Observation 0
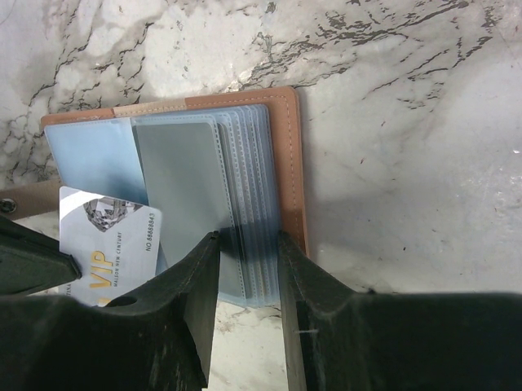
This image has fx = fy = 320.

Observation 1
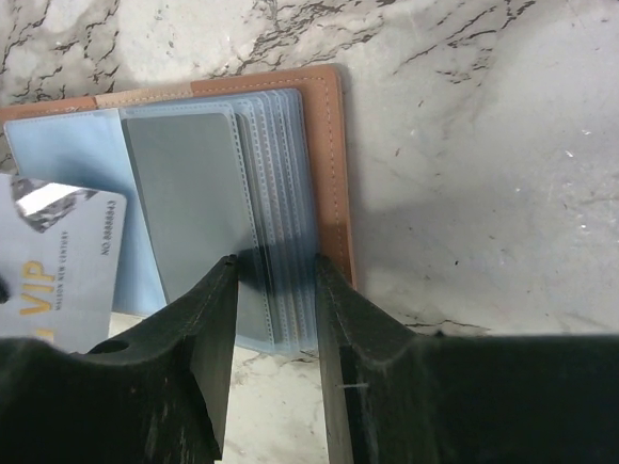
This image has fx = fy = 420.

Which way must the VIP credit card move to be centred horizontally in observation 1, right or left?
Right

